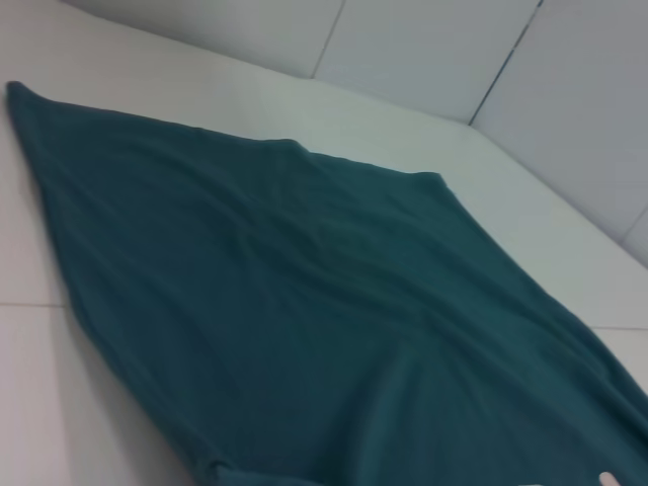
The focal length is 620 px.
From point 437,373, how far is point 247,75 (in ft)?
1.878

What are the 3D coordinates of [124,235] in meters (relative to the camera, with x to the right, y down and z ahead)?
(-0.136, -0.008, 0.436)

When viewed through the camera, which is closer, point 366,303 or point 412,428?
point 412,428

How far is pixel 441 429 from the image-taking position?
40.9cm

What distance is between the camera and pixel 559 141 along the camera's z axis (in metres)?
1.085

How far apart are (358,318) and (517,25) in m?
0.869

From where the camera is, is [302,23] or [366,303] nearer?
[366,303]

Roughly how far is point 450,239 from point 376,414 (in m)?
0.331

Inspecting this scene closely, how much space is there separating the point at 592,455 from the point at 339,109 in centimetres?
62.1

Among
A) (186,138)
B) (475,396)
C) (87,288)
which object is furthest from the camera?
(186,138)

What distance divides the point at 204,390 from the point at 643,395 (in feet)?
1.352

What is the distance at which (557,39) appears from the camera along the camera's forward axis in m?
1.096

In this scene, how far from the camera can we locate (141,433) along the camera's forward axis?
12.29 inches

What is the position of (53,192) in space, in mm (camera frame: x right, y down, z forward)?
(-184, -38, 434)

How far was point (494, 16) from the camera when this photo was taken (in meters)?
1.102

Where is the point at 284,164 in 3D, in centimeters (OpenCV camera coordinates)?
(-3.5, -8.8, 65.2)

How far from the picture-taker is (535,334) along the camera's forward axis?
22.65 inches

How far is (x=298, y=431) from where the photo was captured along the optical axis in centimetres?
35.2

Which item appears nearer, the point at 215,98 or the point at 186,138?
the point at 186,138

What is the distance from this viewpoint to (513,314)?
0.595 metres

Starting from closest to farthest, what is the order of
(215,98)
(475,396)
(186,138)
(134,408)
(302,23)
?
(134,408), (475,396), (186,138), (215,98), (302,23)

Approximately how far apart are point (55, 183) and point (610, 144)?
88.0 cm

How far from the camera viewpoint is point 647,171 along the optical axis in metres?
0.961
